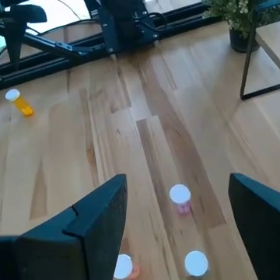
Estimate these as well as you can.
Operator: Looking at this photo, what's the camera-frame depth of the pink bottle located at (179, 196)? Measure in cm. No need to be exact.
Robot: 33
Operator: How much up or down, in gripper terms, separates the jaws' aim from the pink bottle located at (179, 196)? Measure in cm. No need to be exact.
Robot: 13 down
